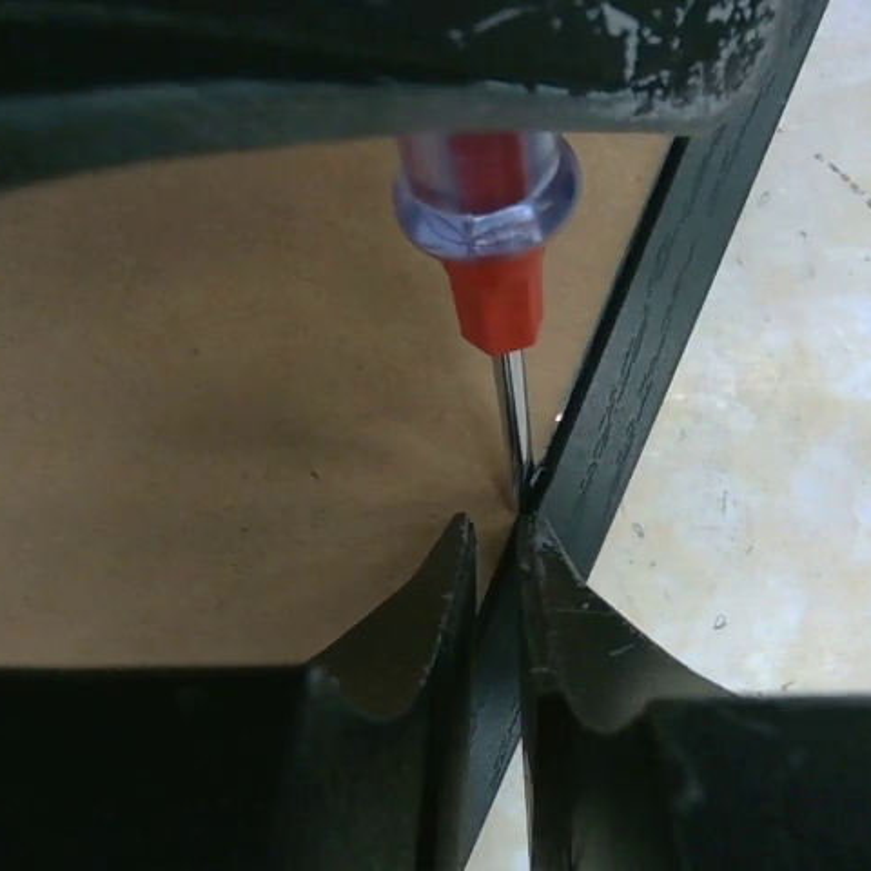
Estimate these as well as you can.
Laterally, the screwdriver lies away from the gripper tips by 1mm left.
